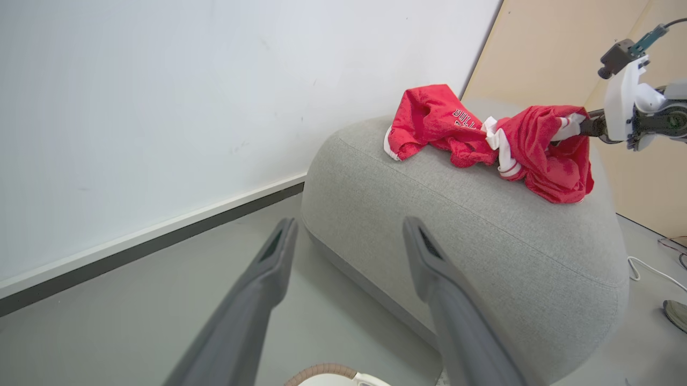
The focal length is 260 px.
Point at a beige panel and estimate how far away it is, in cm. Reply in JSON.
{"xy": [542, 49], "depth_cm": 128.0}
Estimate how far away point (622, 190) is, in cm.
120.9
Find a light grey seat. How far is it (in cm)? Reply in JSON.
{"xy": [461, 230], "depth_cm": 38.4}
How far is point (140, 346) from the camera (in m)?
0.426
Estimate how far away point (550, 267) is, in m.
0.337
